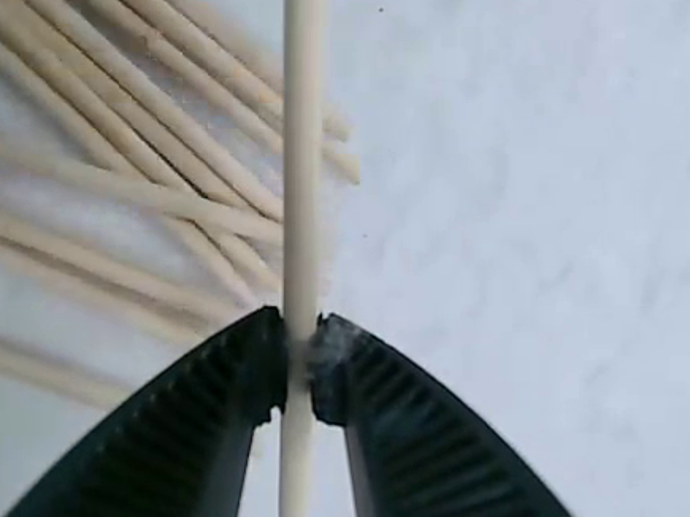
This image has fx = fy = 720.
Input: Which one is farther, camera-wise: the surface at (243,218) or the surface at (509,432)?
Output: surface at (509,432)
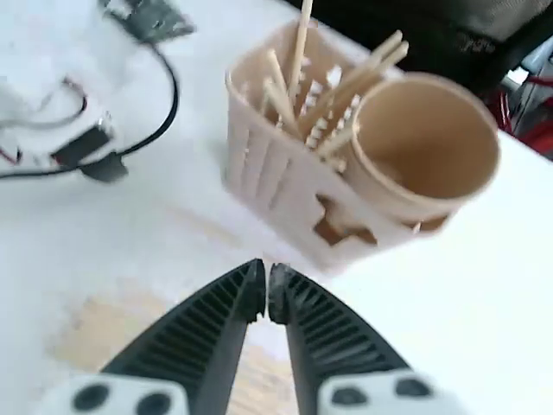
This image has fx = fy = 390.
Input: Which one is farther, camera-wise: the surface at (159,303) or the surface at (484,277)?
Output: surface at (484,277)
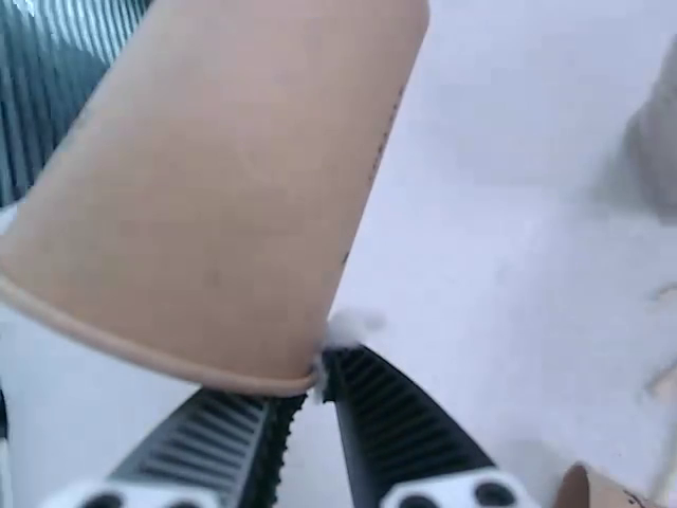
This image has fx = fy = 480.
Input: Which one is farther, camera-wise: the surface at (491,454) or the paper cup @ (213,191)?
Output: surface at (491,454)
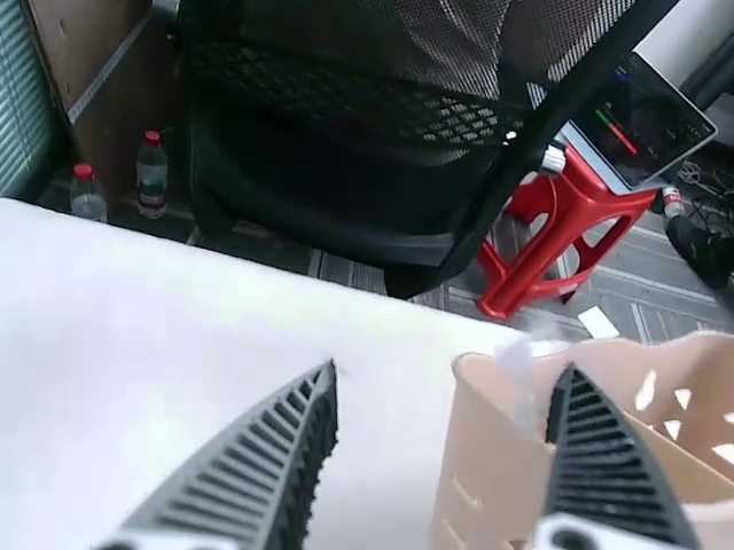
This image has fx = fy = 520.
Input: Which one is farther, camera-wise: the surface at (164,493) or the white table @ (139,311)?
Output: white table @ (139,311)
